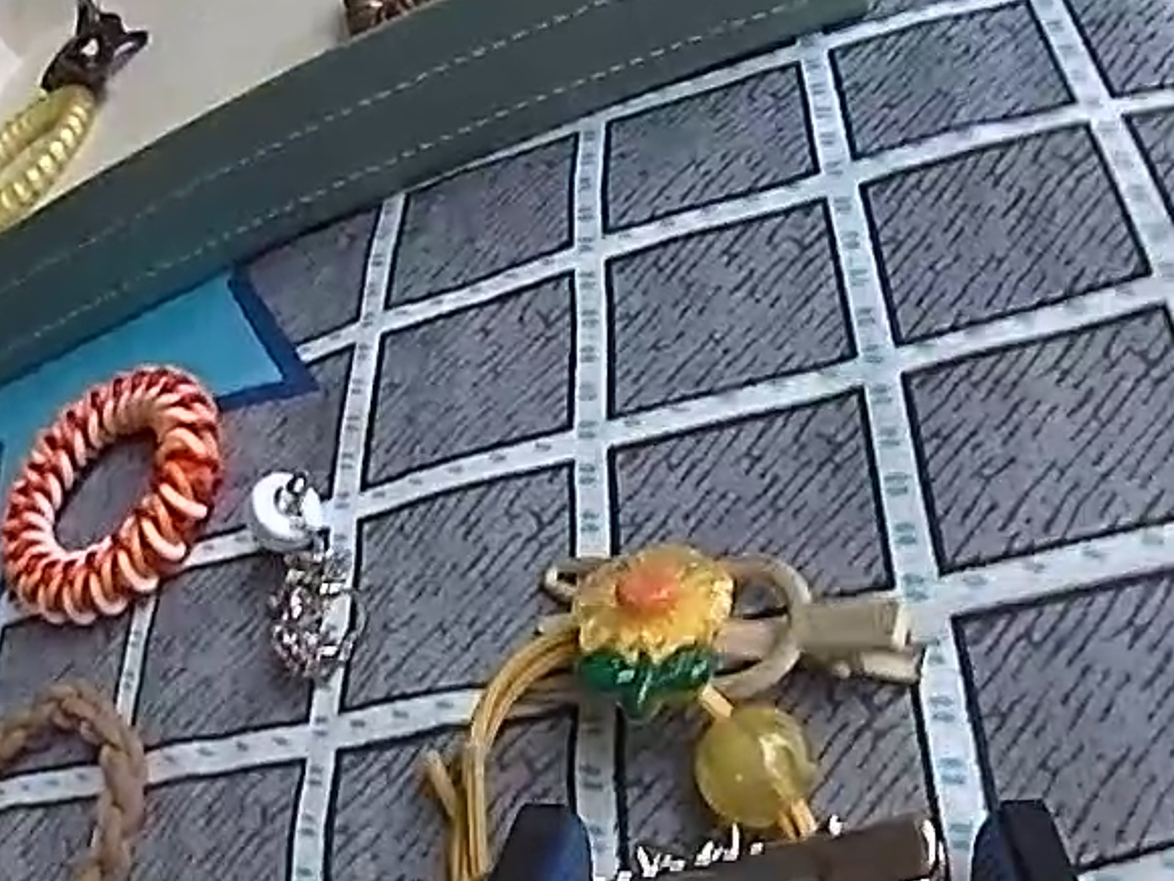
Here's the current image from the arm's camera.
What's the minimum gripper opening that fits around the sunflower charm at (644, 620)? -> around 0.018 m
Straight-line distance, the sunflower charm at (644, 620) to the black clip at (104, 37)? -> around 0.286 m
